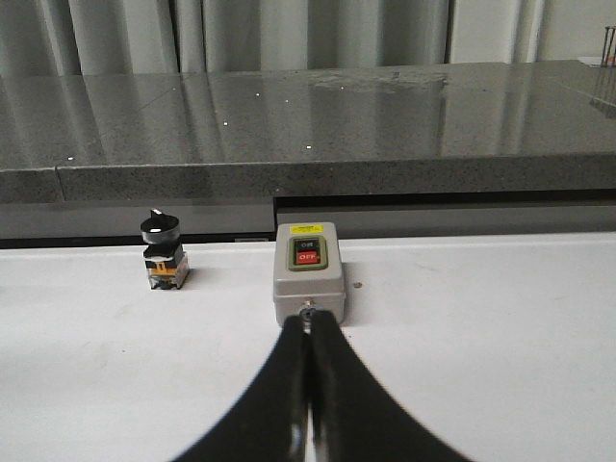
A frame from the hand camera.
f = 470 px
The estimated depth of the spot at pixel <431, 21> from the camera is 1.04 m.
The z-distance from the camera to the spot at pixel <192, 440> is 0.31 m.
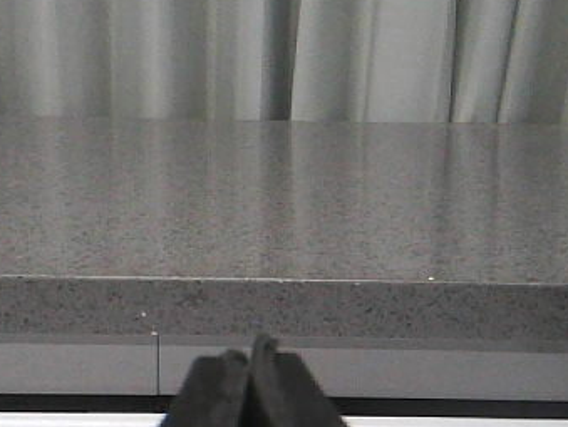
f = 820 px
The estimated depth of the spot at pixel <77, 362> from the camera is 0.54 m.
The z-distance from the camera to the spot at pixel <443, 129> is 1.07 m.
